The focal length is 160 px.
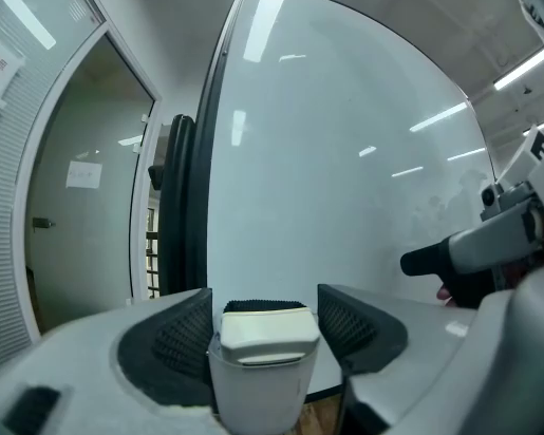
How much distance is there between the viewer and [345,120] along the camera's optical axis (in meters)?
0.169

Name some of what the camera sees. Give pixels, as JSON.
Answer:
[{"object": "whiteboard box", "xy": [257, 403]}]

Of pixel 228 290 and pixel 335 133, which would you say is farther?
pixel 335 133

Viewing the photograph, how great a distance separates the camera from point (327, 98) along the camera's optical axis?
16.6cm

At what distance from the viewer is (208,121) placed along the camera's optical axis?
0.132 metres

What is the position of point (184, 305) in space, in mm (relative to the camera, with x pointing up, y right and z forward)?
(-41, -39, 61)

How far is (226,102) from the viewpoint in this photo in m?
0.140

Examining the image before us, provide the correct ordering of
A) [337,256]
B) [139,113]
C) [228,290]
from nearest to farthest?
[228,290]
[337,256]
[139,113]

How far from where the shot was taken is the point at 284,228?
144 mm

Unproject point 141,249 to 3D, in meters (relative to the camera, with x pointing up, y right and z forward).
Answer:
(-0.297, -1.159, 1.150)

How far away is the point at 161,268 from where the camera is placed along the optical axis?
0.352 feet

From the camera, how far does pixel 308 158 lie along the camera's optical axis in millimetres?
154

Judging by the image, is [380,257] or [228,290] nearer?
[228,290]

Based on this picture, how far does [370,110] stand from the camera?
0.180 m

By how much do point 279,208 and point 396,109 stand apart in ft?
0.874

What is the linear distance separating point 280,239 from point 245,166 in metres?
0.074

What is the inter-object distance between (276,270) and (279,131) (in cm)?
13.6

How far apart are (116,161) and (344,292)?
157.4cm
